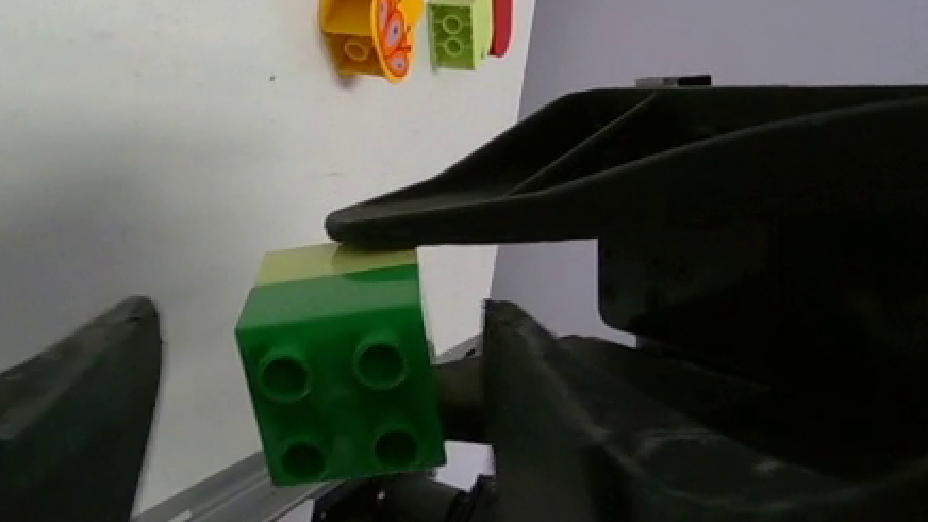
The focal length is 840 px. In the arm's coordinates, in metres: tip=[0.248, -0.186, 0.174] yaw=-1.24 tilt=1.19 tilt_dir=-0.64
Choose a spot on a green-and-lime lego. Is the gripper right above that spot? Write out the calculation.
Green-and-lime lego: at (333, 348)
Going straight down, the gripper lands at: (318, 317)
Error right in the picture ≈ -0.009 m
Error up in the picture ≈ 0.000 m
Picture right, in the arm's axes = (cos(yaw), sin(yaw)) = (cos(-1.24), sin(-1.24)) = (0.325, -0.946)
Picture up, in the arm's axes = (-sin(yaw), cos(yaw)) = (0.946, 0.325)
Move = error right × picture right + error up × picture up = -0.009 × (0.325, -0.946) + 0.000 × (0.946, 0.325) = (-0.003, 0.009) m
Target = tip + move = (0.248, -0.186) + (-0.003, 0.009) = (0.245, -0.177) m
Distance to move = √((-0.003)² + 0.009²) = 0.009 m
Lined up (within 0.02 m)? 0.009 < 0.02, so yes
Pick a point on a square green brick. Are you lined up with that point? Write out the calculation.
Square green brick: at (460, 7)
Going straight down, the gripper lands at: (318, 317)
Error right in the picture ≈ 0.423 m
Error up in the picture ≈ 0.020 m
Picture right, in the arm's axes = (cos(yaw), sin(yaw)) = (cos(-1.24), sin(-1.24)) = (0.325, -0.946)
Picture up, in the arm's axes = (-sin(yaw), cos(yaw)) = (0.946, 0.325)
Move = error right × picture right + error up × picture up = 0.423 × (0.325, -0.946) + 0.020 × (0.946, 0.325) = (0.156, -0.394) m
Target = tip + move = (0.248, -0.186) + (0.156, -0.394) = (0.404, -0.580) m
Distance to move = √(0.156² + (-0.394)²) = 0.424 m
Lined up (within 0.02 m)? 0.424 ≥ 0.02, so no
